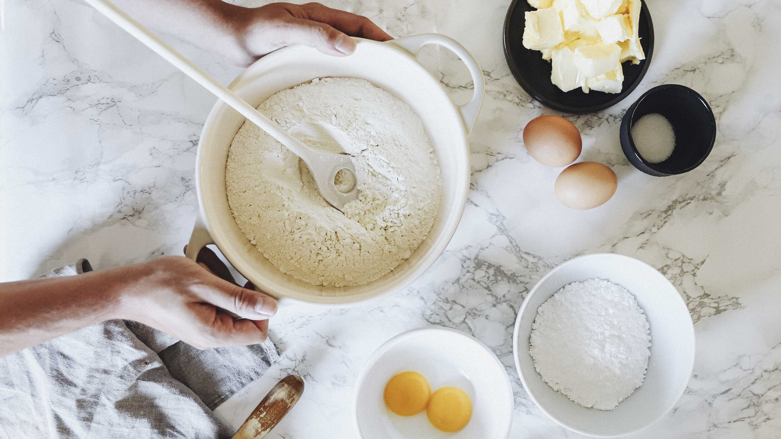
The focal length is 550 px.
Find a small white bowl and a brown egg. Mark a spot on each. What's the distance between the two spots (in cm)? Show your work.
Small white bowl: at (659, 362), depth: about 50.0 cm
Brown egg: at (552, 140), depth: about 47.8 cm
Offset in the image plane: about 22.5 cm
Depth offset = 50.0 - 47.8 = 2.2 cm
Total distance = sqrt(offset in the image plane^2 + depth offset^2) = sqrt(22.5^2 + 2.2^2) = 22.6 cm
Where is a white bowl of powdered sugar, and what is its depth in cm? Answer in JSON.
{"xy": [604, 344], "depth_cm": 49.6}
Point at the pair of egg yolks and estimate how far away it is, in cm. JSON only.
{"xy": [434, 403], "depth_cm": 51.3}
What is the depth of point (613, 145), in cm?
52.1
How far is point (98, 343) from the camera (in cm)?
50.2
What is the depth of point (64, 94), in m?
0.528
